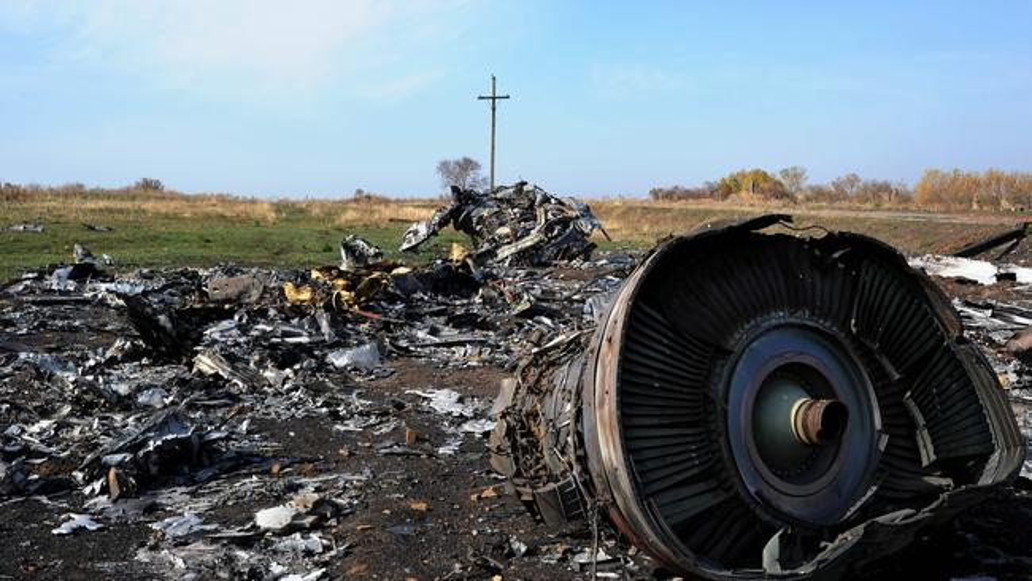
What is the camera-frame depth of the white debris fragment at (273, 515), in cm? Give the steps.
Opposite edges: (254, 522), (298, 512)
True size parallel to the image plane ≈ 24.6 cm
Apparent size = √((298 - 254)² + (522 - 512)²) = 45 px
Focal length ≈ 910 px
Depth = focal length · true size / apparent size = 910 · 24.6 / 45 = 497.5 cm
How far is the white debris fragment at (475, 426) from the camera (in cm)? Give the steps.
Opposite edges: (460, 426), (494, 426)
True size parallel to the image plane ≈ 27.2 cm
Apparent size = 494 - 460 = 34 px
Depth = focal length · true size / apparent size = 910 · 27.2 / 34 = 728.0 cm
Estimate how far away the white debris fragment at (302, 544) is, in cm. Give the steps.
Opposite edges: (273, 545), (323, 549)
True size parallel to the image plane ≈ 25.6 cm
Apparent size = √((323 - 273)² + (549 - 545)²) = 50 px
Depth = focal length · true size / apparent size = 910 · 25.6 / 50 = 465.9 cm
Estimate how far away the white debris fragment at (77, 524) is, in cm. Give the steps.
Opposite edges: (51, 532), (102, 524)
True size parallel to the image plane ≈ 28.8 cm
Apparent size = √((102 - 51)² + (532 - 524)²) = 52 px
Depth = focal length · true size / apparent size = 910 · 28.8 / 52 = 504.0 cm
